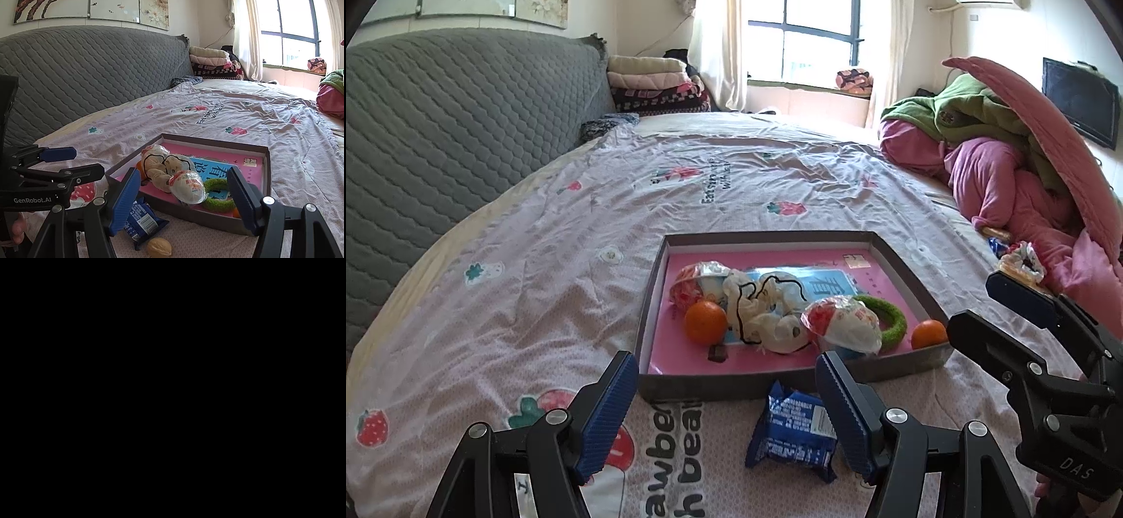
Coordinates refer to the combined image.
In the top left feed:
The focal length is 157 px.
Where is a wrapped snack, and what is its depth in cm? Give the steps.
Pixel: (186, 186)
Edges: (171, 193), (203, 182)
Size in pixels = sqrt((203 - 171)^2 + (193 - 182)^2) = 34 px
Actual size ≈ 4.9 cm
Distance = focal length * actual size / size in pixels = 157 * 4.9 / 34 = 22.6 cm
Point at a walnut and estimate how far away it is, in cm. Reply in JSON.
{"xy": [159, 248], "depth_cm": 15.5}
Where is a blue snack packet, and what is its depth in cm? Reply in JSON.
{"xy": [140, 217], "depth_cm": 19.8}
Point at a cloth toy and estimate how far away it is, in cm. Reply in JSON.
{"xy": [160, 167], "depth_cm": 28.3}
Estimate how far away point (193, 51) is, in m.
1.892
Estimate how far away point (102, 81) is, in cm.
82.6
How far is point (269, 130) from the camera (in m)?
0.496
